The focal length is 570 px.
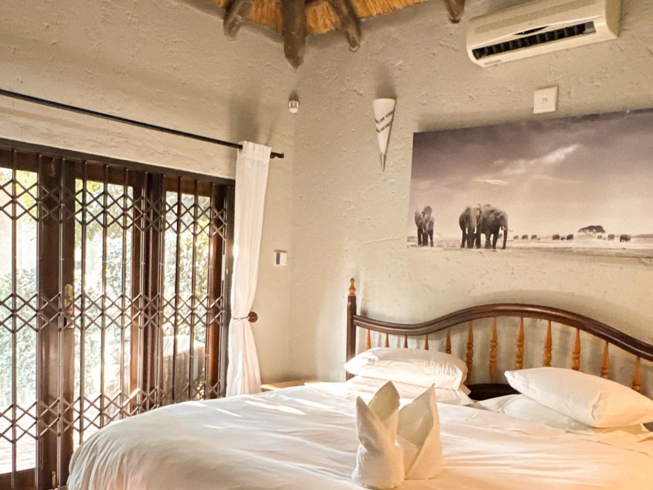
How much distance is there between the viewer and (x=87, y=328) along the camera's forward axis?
328 cm

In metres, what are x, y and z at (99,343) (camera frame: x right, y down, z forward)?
(-1.29, 0.56, 3.34)

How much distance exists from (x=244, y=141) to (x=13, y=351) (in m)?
1.85

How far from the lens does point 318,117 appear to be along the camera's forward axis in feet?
13.5

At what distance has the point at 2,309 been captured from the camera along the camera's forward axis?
9.82 feet

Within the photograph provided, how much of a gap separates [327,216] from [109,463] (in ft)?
7.52

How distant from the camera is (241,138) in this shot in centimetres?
396

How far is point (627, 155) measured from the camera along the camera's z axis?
260 cm

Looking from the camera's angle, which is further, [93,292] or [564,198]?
[93,292]

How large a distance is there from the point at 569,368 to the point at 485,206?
3.08ft

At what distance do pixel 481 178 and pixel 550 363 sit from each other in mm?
1042

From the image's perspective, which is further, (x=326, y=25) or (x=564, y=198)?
(x=326, y=25)

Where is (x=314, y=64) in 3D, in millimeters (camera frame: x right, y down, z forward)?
(-82, -1307, 4160)

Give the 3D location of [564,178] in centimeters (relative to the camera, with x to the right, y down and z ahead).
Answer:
(119, -33, 279)

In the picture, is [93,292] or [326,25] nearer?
[93,292]

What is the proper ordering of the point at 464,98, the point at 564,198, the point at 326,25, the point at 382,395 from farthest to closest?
the point at 326,25 > the point at 464,98 > the point at 564,198 > the point at 382,395

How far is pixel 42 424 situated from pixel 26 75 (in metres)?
1.82

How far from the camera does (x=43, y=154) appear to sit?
3.09m

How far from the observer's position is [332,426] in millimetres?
2379

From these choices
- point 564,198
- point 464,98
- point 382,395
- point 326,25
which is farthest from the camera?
point 326,25

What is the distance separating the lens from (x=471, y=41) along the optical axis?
303cm

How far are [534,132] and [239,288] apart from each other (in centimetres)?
207

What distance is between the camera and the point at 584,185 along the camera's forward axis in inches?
107
